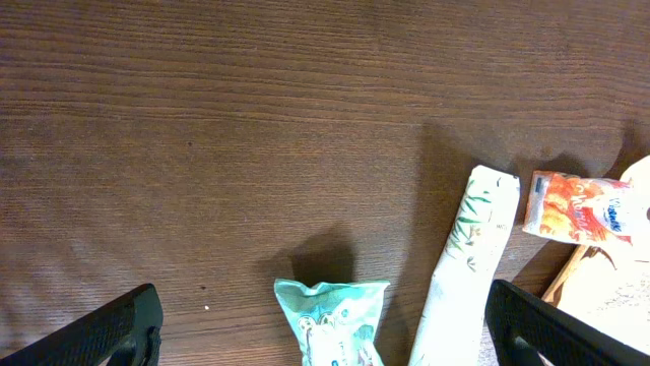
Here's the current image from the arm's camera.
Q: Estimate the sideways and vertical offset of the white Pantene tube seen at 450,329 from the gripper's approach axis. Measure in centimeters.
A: right by 9.6, down by 13.9
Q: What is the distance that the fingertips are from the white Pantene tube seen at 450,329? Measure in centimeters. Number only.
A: 19.9
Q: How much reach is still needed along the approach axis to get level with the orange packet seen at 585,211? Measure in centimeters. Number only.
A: 14.9
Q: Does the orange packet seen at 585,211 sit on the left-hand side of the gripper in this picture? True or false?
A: False.
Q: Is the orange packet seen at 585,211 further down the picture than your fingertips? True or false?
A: False.
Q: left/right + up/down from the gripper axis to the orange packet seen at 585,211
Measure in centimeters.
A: right by 20.3, down by 6.0
